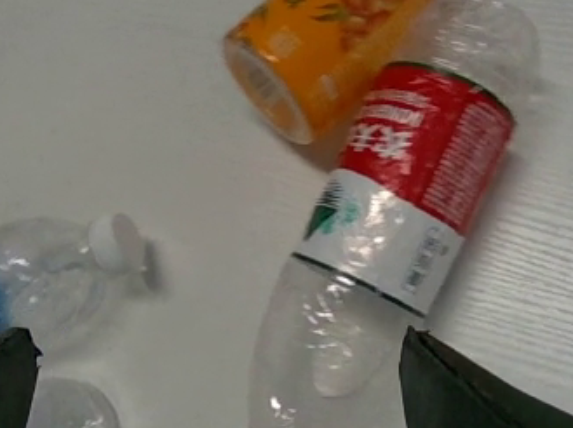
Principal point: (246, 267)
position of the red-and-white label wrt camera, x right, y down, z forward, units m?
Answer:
(0.071, -0.051, 0.264)
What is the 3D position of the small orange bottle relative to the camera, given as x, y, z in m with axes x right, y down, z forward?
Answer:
(0.025, -0.089, 0.285)
